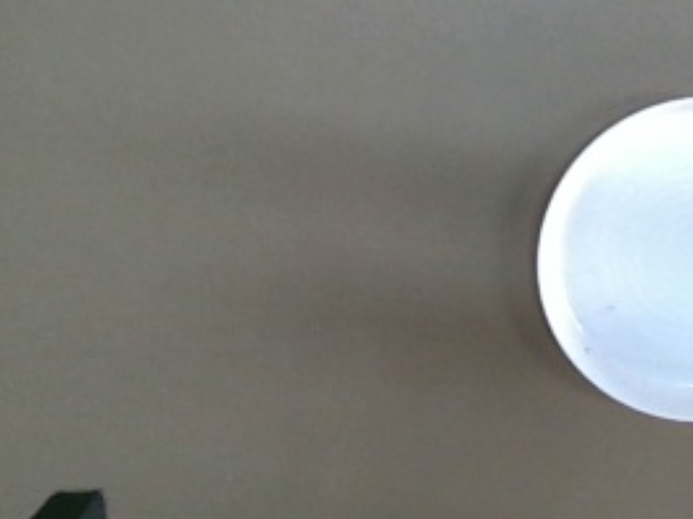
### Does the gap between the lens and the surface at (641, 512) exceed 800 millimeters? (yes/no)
No

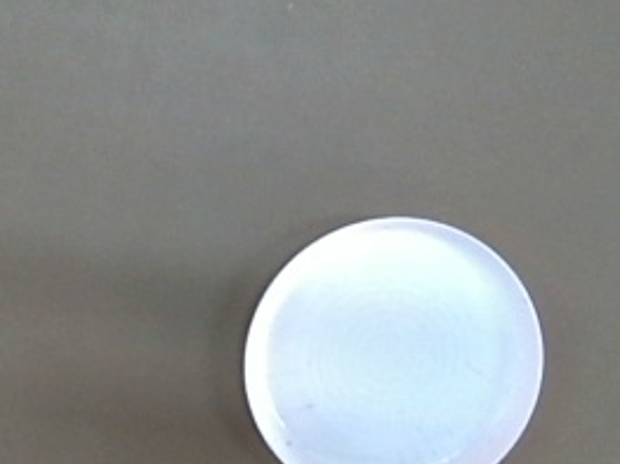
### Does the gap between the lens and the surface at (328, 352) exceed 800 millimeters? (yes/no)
No

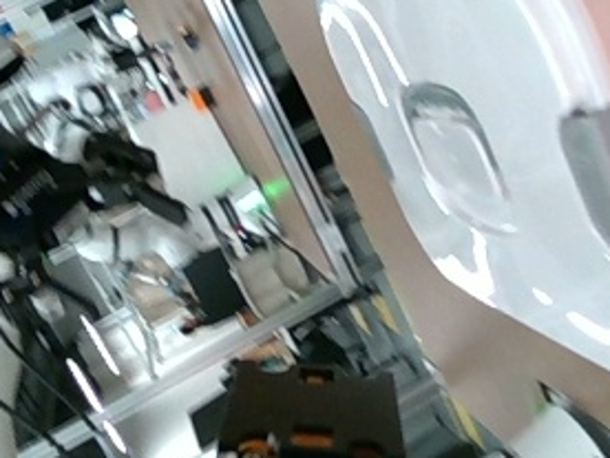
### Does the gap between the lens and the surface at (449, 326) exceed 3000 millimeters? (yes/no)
No

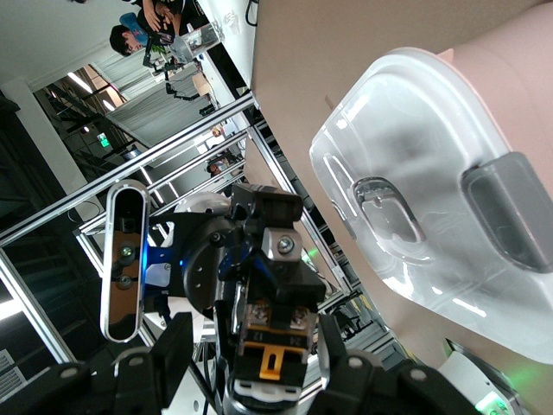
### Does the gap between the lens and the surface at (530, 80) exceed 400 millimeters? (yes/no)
No

